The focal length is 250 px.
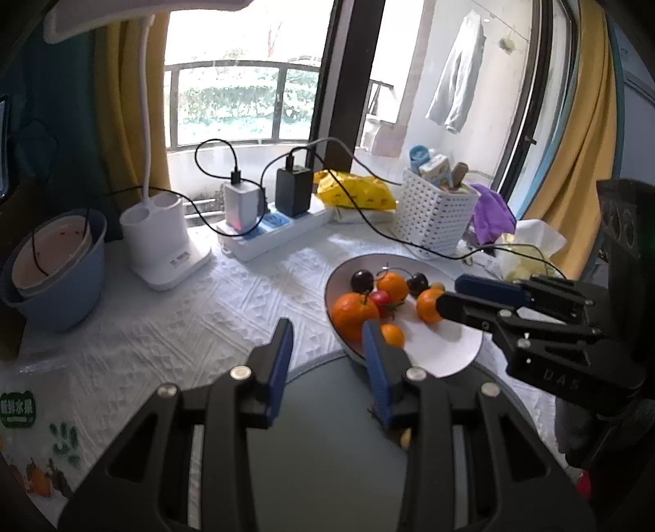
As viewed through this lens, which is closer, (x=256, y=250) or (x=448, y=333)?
(x=448, y=333)

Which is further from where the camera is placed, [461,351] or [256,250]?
[256,250]

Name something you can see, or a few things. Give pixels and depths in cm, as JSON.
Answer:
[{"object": "dark round tray", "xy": [328, 450], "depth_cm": 15.1}, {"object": "tomato", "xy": [383, 299], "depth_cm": 24.2}]

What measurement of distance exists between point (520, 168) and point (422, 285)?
94.6 cm

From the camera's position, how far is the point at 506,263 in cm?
34.8

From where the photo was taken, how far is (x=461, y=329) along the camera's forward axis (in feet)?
0.82

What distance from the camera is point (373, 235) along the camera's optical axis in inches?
15.66

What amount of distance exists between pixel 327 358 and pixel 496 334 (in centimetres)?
15.0

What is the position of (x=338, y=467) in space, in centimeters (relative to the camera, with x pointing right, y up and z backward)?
(1.0, -15.0, -14.1)

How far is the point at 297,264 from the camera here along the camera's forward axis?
319 millimetres

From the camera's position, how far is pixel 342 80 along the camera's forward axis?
336 mm

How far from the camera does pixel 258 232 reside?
31.5 cm

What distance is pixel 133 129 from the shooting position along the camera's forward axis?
191mm

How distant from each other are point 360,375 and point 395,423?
0.500ft

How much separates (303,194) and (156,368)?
28.5 cm

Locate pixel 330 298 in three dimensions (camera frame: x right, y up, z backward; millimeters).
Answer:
(4, -32, -242)

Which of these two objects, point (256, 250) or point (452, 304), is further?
point (256, 250)

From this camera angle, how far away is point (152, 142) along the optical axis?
8.72 inches
